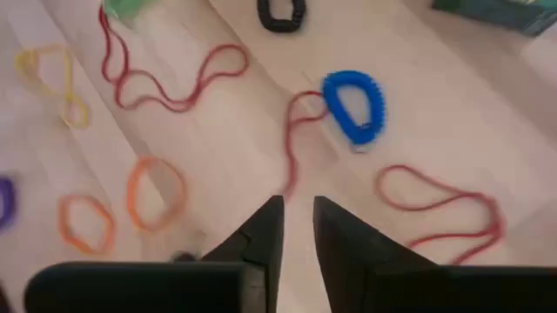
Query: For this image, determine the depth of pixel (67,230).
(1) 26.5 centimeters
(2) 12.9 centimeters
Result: (1) 26.5 centimeters
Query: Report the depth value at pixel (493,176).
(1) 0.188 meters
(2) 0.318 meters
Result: (1) 0.188 meters
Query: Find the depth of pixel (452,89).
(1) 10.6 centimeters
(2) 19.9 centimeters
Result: (2) 19.9 centimeters
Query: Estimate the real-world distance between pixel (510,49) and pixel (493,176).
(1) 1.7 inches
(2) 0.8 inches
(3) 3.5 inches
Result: (3) 3.5 inches
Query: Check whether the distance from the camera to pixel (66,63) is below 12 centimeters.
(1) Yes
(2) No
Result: (2) No
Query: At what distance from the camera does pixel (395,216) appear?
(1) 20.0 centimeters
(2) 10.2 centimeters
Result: (1) 20.0 centimeters
